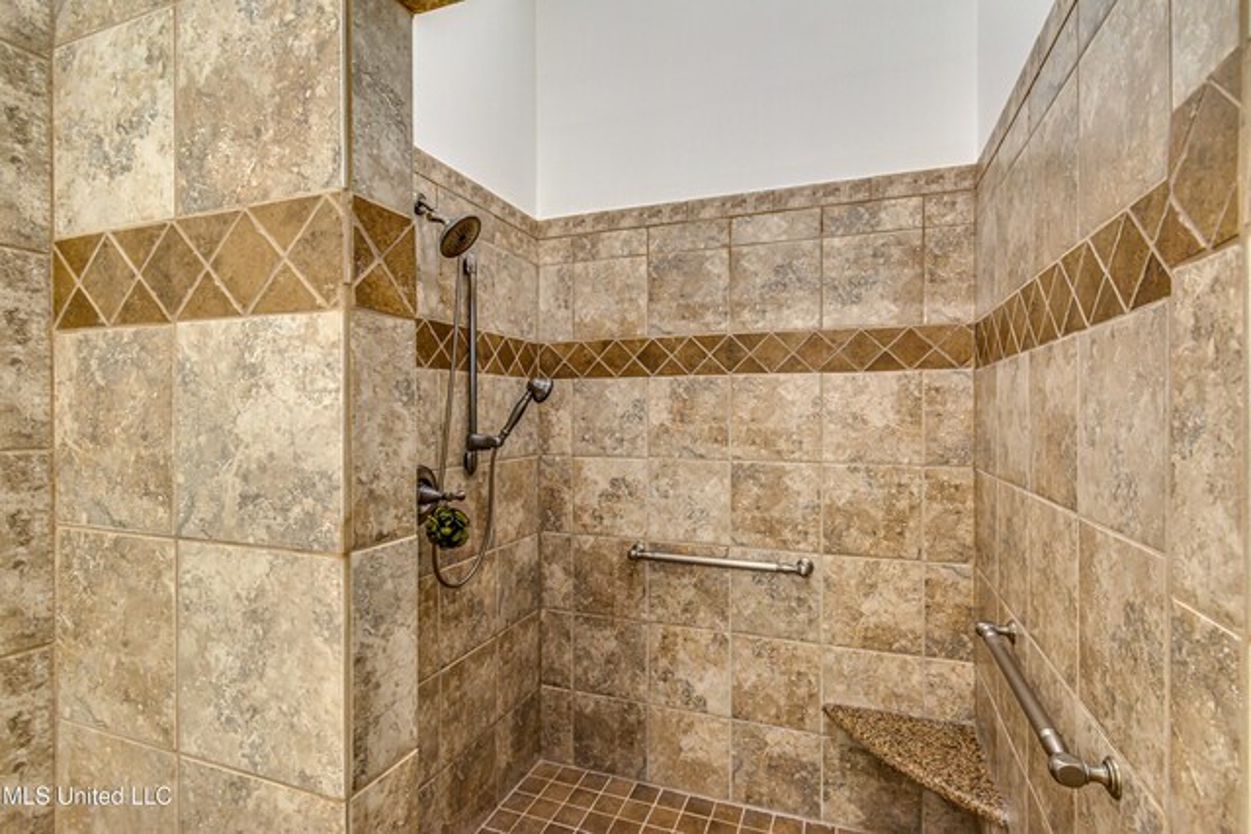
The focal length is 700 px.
Q: From the viewpoint of this shot, is the shower hose under 100in away? Return JSON.
A: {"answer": true}
Q: Give the 3D distance separating the spot at [378, 293] and the shower hose @ [442, 456]. I need it in inches. Return JSON.
A: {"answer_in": 34.2}
Q: The spot at [294, 321] and the spot at [540, 661]: how much farther off is the second one, in inches? Return JSON.
A: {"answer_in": 51.6}
Q: Less than 50in from the camera: is that where the spot at [378, 293] is? Return JSON.
A: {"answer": true}
